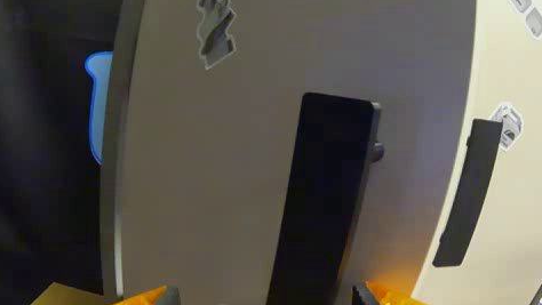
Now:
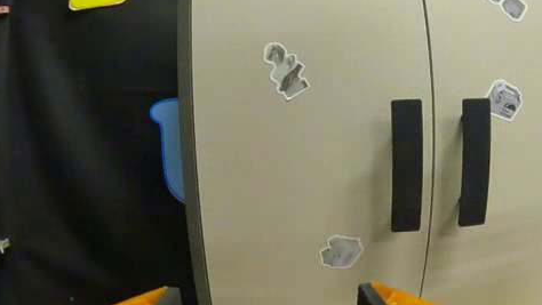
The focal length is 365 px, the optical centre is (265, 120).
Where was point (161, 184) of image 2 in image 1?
[83, 143]
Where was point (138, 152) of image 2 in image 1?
[65, 105]
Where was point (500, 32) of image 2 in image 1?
[514, 46]
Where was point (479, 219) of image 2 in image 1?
[446, 259]
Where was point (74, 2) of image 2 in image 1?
out of view
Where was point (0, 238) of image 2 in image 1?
out of view
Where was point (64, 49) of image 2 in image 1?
out of view
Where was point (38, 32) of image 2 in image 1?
out of view
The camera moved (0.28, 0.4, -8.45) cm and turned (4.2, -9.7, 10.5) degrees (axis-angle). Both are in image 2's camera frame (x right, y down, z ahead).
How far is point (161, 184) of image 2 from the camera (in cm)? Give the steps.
Same point in image 1: (83, 143)
Lens distortion: too large to triangulate
Depth by eye: about 79.2 cm
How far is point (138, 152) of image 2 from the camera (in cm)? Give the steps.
Same point in image 1: (65, 105)
Lens distortion: too large to triangulate
Depth by eye: about 79.5 cm
